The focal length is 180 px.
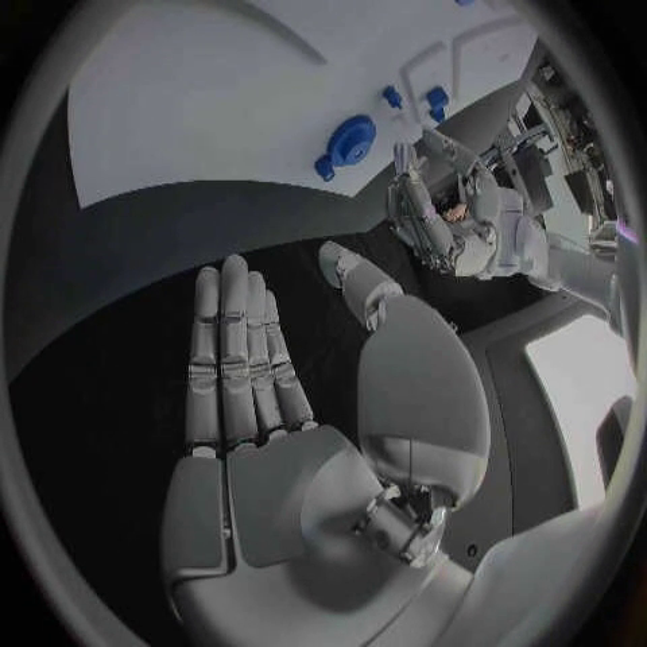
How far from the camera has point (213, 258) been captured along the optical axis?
0.886ft

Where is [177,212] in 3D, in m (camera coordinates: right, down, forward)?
(-0.147, -0.091, 0.139)

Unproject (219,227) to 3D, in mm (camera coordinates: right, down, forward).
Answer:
(-136, -104, 210)

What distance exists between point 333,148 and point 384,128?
8.2 centimetres

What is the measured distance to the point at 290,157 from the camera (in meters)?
0.16

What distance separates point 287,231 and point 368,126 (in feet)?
0.81

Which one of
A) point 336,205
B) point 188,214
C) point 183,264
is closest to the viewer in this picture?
point 188,214

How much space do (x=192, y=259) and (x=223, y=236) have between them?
58mm

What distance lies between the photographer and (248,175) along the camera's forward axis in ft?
0.51

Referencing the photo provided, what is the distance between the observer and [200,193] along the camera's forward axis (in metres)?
0.14

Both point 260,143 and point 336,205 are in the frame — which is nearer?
point 260,143

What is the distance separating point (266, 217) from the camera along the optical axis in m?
0.27

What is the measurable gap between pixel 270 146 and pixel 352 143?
9.3 centimetres

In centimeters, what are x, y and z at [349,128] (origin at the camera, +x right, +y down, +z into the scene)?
(3.2, -16.3, 14.6)

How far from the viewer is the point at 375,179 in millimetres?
336

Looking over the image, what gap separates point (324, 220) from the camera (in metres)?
0.42

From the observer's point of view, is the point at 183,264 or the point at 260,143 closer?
the point at 260,143

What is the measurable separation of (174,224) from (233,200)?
0.07 meters

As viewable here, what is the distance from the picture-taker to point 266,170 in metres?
0.16

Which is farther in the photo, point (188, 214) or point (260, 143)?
point (188, 214)

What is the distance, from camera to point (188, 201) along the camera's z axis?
0.451 ft

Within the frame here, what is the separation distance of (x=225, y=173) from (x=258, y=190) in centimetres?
6.6

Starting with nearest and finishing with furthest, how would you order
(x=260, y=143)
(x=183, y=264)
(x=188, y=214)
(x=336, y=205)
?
(x=260, y=143), (x=188, y=214), (x=183, y=264), (x=336, y=205)
